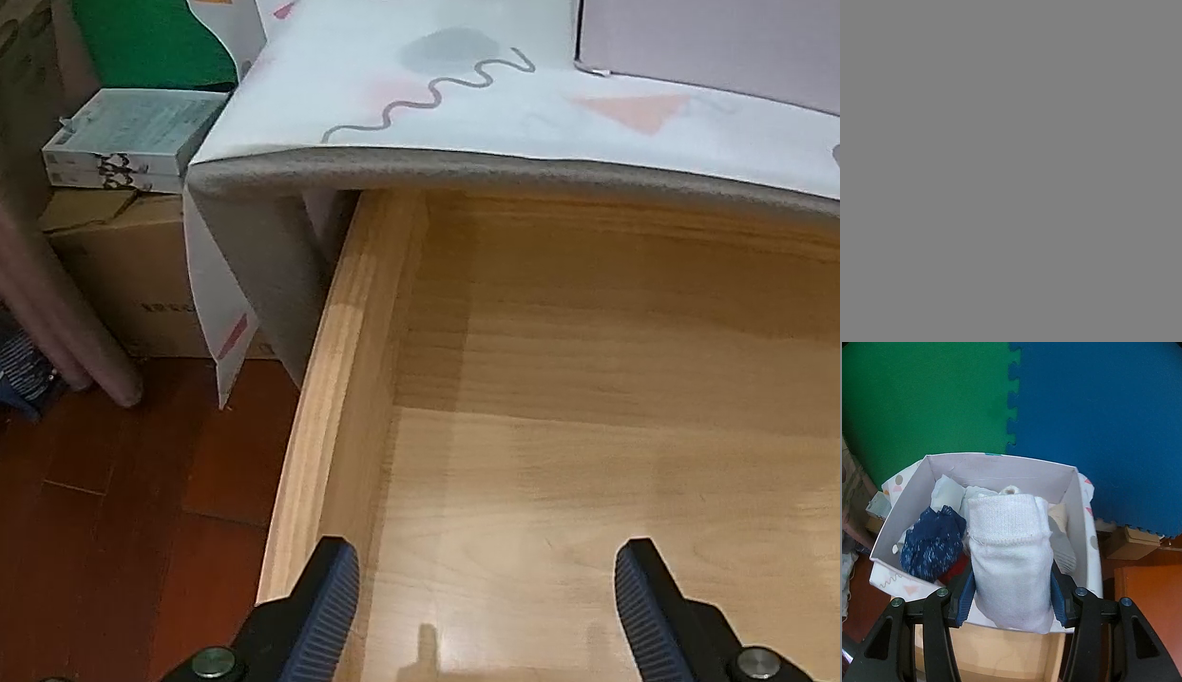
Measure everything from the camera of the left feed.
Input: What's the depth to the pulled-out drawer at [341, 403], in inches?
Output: 7.3 in
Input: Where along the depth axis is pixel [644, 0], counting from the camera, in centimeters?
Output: 13.7 cm
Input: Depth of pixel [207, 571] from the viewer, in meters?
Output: 0.538 m
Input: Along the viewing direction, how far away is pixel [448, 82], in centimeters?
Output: 16.1 cm
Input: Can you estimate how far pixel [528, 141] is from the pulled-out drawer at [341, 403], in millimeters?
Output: 98 mm
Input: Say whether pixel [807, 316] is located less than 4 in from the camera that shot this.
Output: nope
